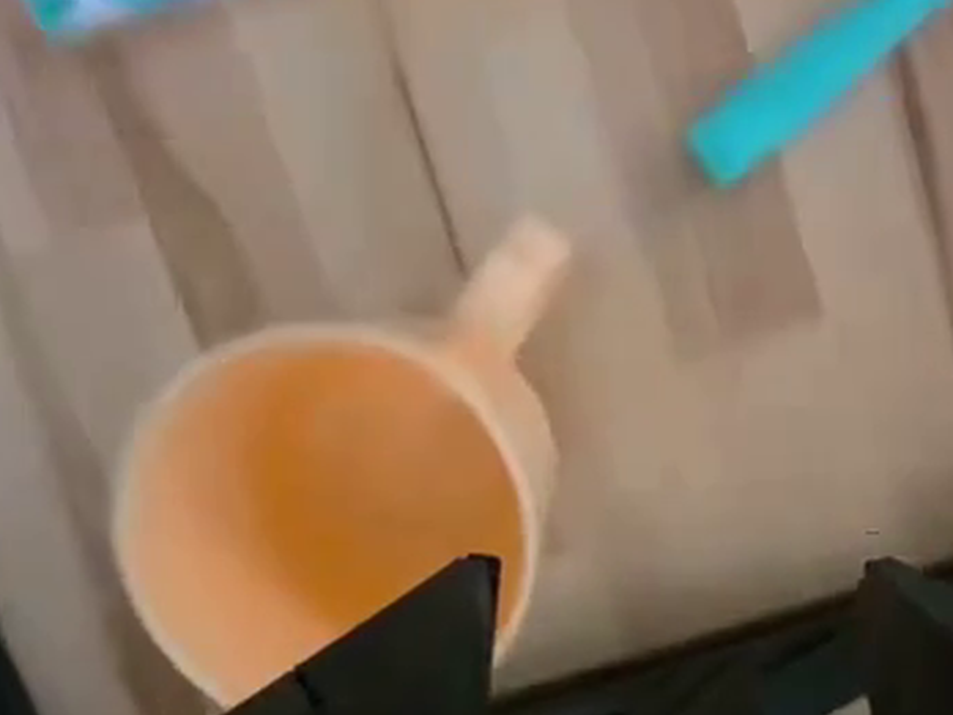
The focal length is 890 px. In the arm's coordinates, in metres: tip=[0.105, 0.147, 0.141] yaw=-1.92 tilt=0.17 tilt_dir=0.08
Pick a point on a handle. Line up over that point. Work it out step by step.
Handle: pixel (516, 280)
Where the gripper would land: (687, 413)
Error right in the image: about -0.049 m
Error up in the image: about 0.039 m
Image right, in the arm's axes = (cos(yaw), sin(yaw)) = (cos(-1.92), sin(-1.92)) = (-0.342, -0.940)
Image up, in the arm's axes = (-sin(yaw), cos(yaw)) = (0.940, -0.342)
Move = error right * image right + error up * image up = -0.049 * (-0.342, -0.940) + 0.039 * (0.940, -0.342) = (0.053, 0.033) m
New position = tip + move = (0.105, 0.147) + (0.053, 0.033) = (0.158, 0.180) m
Distance to move = sqrt(0.053^2 + 0.033^2) = 0.062 m
Lined up before the move (within 0.02 m)? 0.062 >= 0.02, so no
